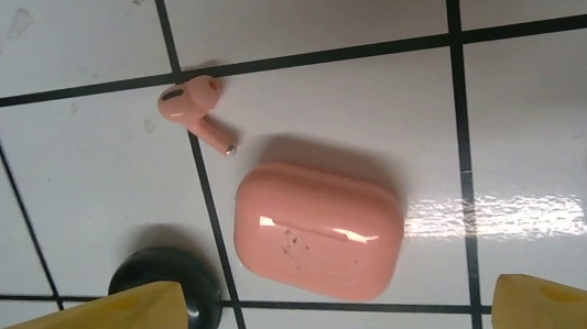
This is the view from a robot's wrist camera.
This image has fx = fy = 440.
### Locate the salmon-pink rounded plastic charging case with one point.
(318, 229)

